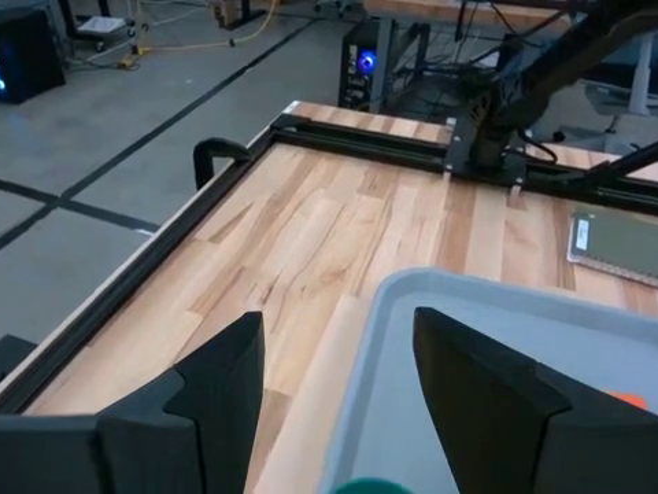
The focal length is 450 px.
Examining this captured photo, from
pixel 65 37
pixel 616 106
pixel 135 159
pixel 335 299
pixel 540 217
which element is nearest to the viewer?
pixel 335 299

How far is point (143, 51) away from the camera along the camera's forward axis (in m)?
4.070

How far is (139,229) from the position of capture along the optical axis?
2.037 m

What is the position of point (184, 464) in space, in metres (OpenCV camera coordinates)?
(-0.018, 0.027, 0.053)

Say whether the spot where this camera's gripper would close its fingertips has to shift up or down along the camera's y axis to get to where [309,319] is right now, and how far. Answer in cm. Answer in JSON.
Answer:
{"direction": "down", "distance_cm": 6.1}

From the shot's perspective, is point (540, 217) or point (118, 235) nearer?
point (540, 217)

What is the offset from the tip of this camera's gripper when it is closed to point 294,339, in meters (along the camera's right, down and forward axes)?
(-0.040, 0.080, 0.368)

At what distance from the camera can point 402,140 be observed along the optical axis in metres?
0.817

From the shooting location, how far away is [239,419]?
0.259 feet

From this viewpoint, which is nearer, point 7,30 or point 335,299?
point 335,299

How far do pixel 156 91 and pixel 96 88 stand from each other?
0.488m

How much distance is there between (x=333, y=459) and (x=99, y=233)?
1.971 meters

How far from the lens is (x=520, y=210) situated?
0.694 meters

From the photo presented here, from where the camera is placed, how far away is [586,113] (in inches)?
118.48

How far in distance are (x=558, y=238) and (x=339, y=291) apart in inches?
13.19

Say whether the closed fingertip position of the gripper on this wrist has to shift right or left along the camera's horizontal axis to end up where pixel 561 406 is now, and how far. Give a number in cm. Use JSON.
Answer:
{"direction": "right", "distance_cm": 3.0}

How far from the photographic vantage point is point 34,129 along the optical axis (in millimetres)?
2791

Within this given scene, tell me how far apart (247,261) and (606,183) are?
1.849ft

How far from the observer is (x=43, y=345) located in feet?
1.420

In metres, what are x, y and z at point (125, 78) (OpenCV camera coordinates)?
(-1.675, -1.380, 3.531)

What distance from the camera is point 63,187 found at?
228.3 centimetres

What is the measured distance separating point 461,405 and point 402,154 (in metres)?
0.738

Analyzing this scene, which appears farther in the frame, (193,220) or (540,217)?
(540,217)

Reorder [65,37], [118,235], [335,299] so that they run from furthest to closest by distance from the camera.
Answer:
[65,37]
[118,235]
[335,299]

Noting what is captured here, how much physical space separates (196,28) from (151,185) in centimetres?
319.3

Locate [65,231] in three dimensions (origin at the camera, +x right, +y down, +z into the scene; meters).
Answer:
(-1.242, -0.074, 1.994)

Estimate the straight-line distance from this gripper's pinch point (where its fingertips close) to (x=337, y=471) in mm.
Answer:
303
